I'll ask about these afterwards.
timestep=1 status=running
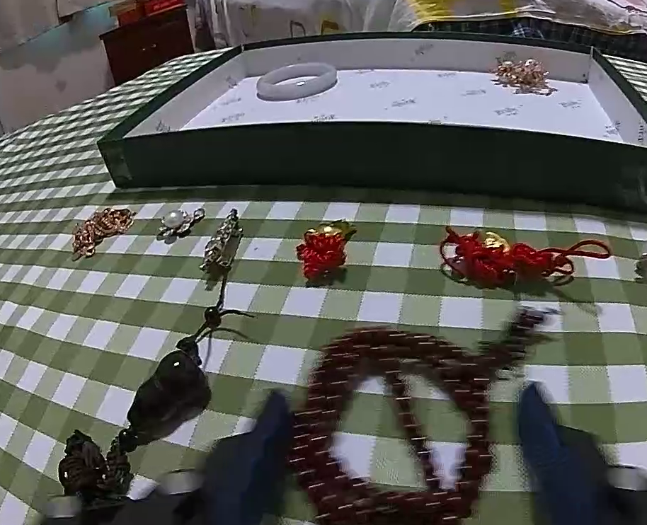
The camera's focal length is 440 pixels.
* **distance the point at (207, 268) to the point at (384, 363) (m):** 0.093
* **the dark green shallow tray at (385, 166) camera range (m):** 0.202
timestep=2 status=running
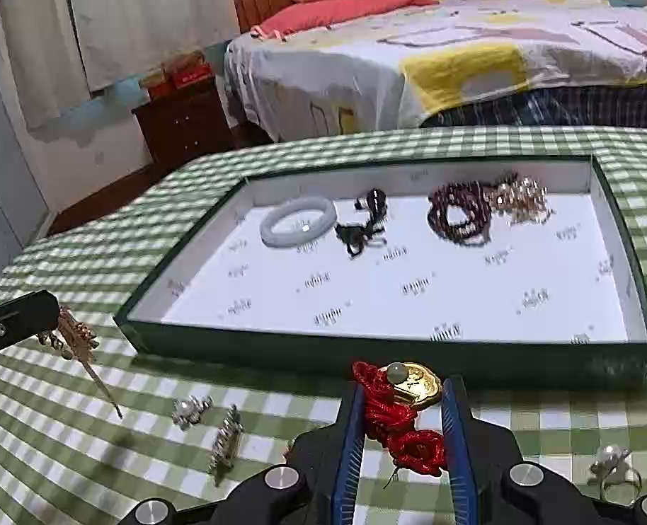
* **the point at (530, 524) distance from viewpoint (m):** 0.058
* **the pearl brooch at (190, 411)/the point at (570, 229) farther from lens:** point at (570, 229)
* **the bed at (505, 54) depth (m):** 0.588
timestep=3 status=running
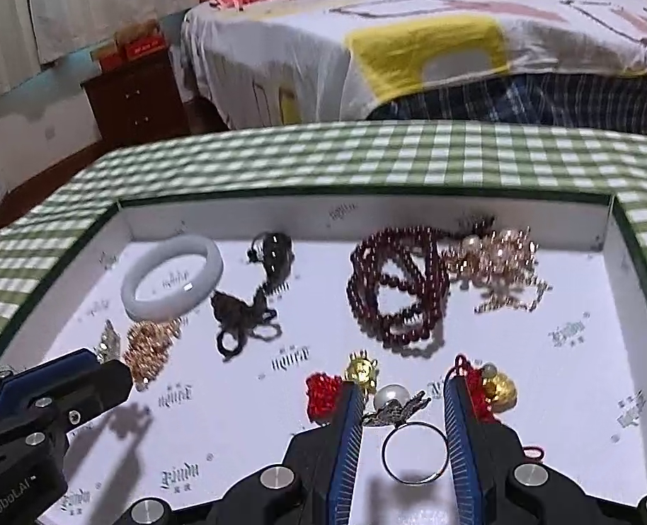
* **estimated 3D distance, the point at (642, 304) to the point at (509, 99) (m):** 0.451
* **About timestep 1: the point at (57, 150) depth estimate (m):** 0.376
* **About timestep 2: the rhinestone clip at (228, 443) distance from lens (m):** 0.209
